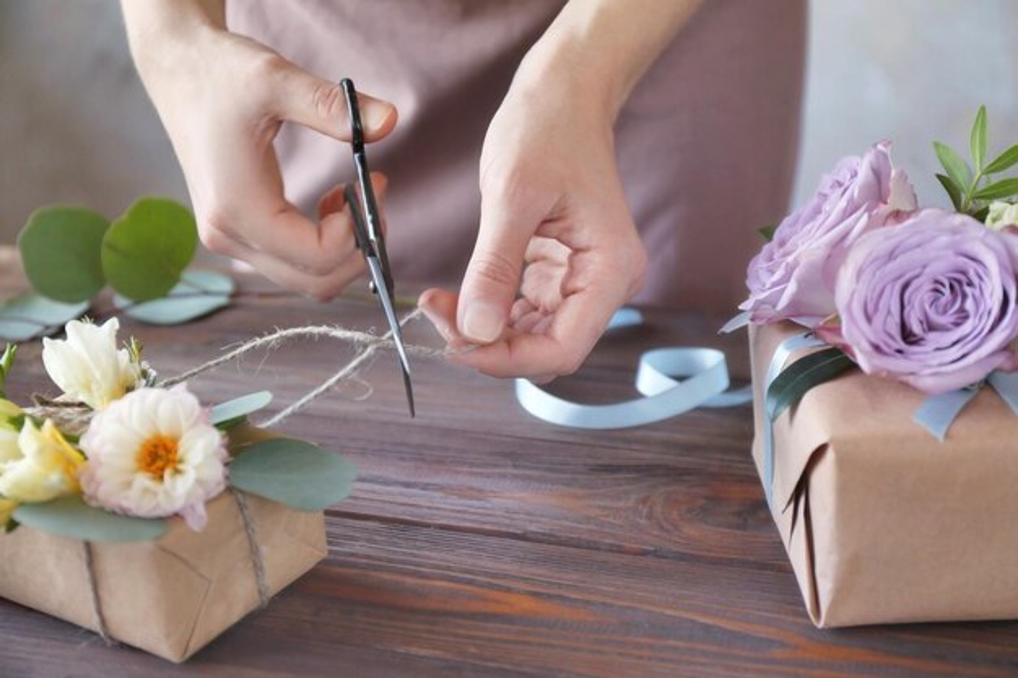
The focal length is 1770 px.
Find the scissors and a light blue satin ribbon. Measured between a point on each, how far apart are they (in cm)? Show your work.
Scissors: pixel (373, 231), depth ≈ 78.4 cm
Light blue satin ribbon: pixel (652, 381), depth ≈ 86.2 cm
Offset in the image plane ≈ 14.7 cm
Depth offset = 86.2 - 78.4 = 7.8 cm
Total distance = √(offset in the image plane² + depth offset²) = √(14.7² + 7.8²) = 16.6 cm
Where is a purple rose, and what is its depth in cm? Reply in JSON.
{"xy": [825, 238], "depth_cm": 70.3}
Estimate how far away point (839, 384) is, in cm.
69.0
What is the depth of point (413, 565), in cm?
71.2
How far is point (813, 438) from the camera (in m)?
0.670
